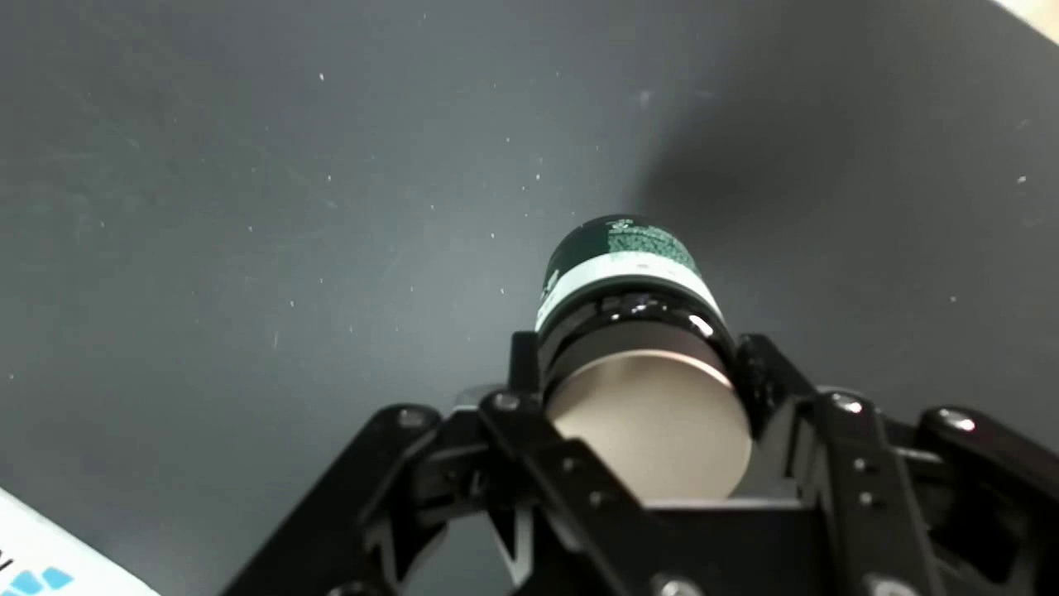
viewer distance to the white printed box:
0.539 metres
